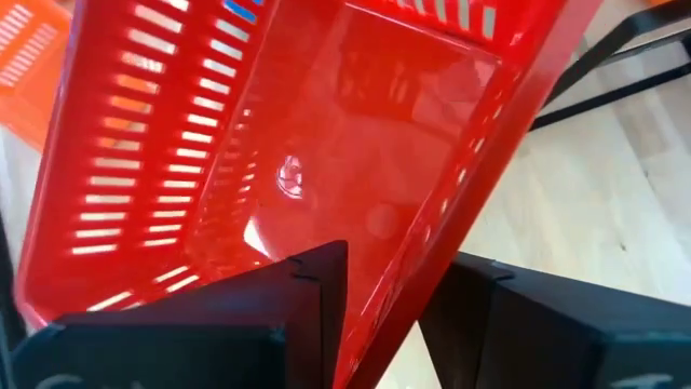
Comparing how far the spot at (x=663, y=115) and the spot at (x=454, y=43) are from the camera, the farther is the spot at (x=663, y=115).
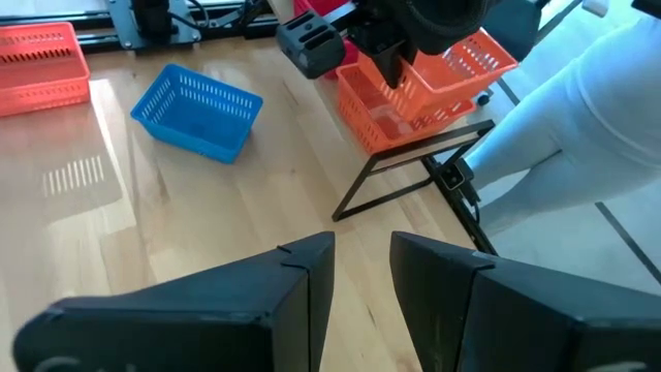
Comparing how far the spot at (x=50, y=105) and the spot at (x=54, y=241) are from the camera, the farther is the spot at (x=50, y=105).
